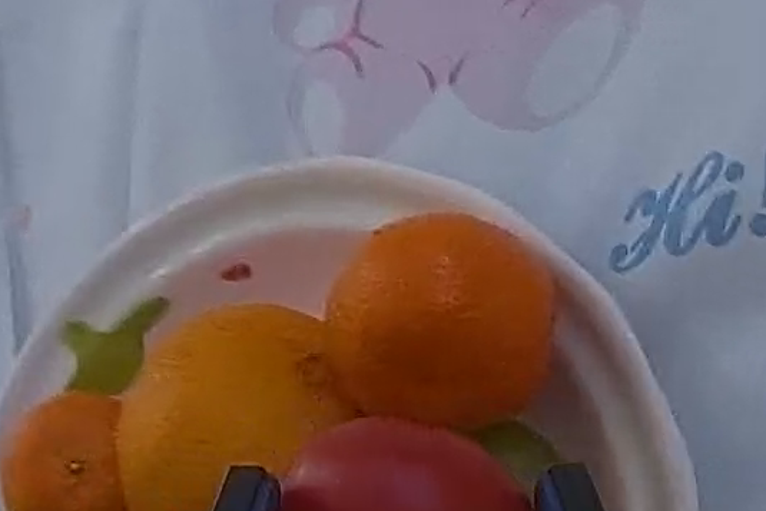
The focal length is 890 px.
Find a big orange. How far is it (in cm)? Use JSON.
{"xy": [438, 319], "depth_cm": 15.2}
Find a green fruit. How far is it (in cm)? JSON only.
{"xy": [112, 358], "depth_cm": 23.4}
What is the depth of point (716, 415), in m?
0.157
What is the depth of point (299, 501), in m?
0.118
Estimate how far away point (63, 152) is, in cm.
28.2
